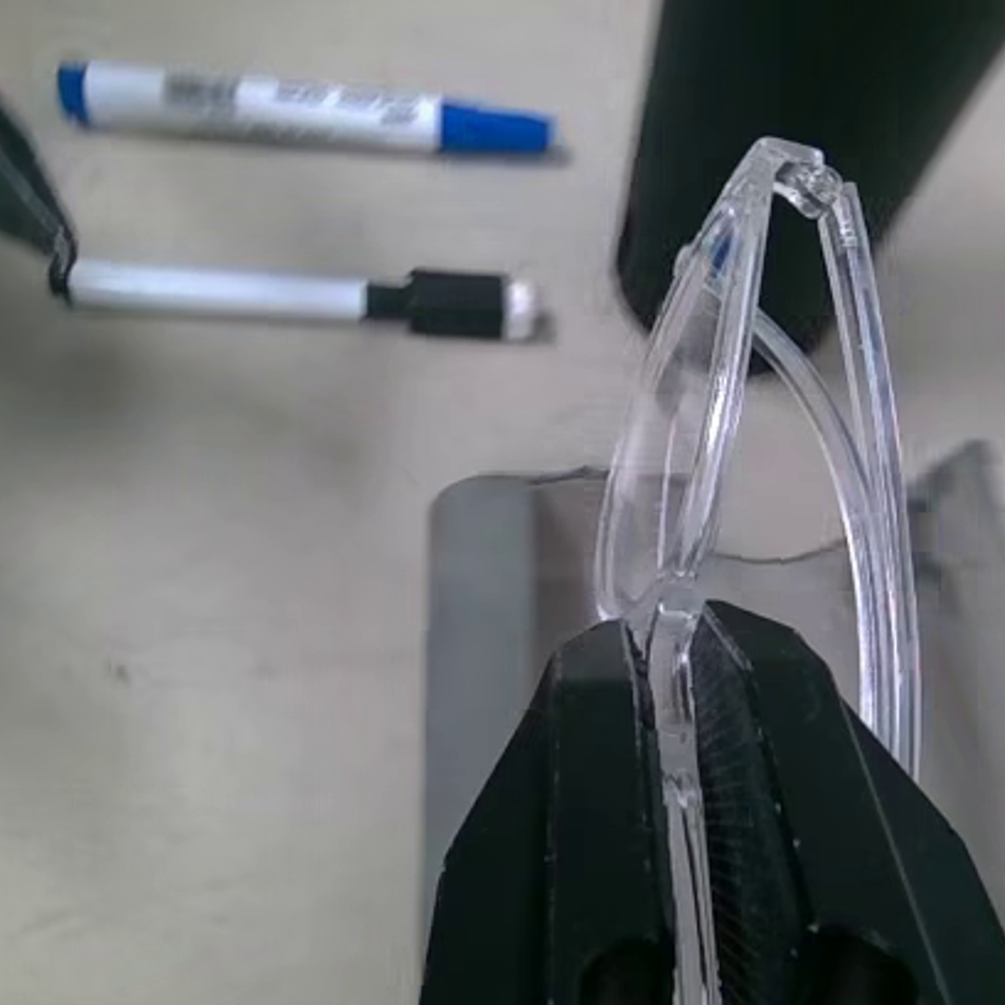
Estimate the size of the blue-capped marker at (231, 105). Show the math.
Physical span ≈ 12.8 cm
Endpoints: (59, 91), (549, 132)
Apparent span = √((549 − 59)² + (132 − 91)²) = 492 px
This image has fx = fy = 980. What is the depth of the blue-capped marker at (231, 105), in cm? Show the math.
Distance = focal length × physical span ÷ apparent span = 980 × 12.8 ÷ 492 = 25.5 cm
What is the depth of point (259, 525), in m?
0.203
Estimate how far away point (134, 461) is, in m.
0.207
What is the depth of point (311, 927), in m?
0.166
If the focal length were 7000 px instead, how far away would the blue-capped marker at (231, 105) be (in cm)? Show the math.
Distance = focal length × physical span ÷ apparent span = 7000 × 12.8 ÷ 492 = 182.1 cm
